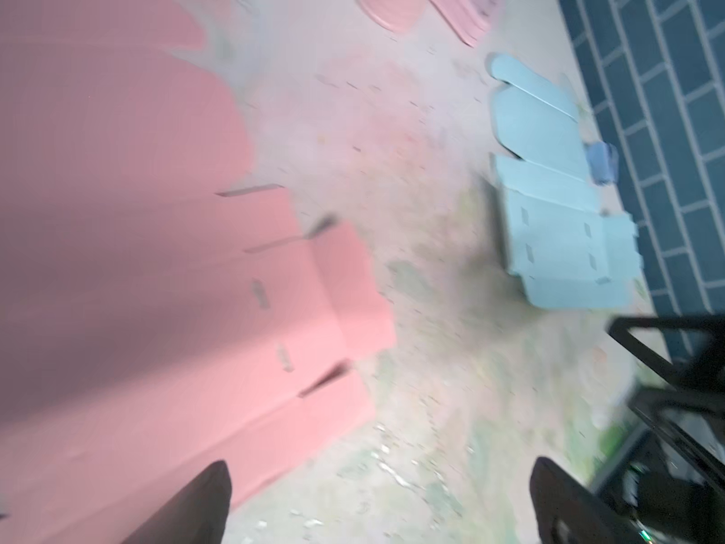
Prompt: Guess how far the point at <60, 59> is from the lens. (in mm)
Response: around 204 millimeters

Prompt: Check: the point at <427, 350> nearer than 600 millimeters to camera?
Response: yes

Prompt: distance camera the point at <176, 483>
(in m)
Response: around 0.176 meters

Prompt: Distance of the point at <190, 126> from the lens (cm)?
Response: around 22.8 centimeters

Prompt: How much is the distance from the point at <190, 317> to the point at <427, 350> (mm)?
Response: around 189 millimeters

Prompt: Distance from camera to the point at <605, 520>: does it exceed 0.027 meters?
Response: yes

